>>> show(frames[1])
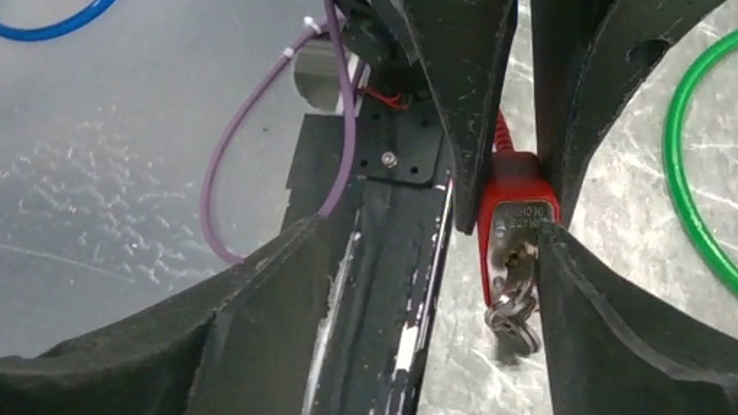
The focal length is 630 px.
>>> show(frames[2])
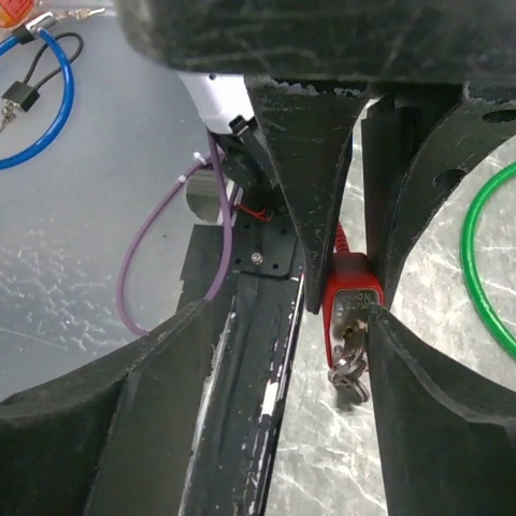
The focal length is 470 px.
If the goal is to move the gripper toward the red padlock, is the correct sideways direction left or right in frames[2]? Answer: right
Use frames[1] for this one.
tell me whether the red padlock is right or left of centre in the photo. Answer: right
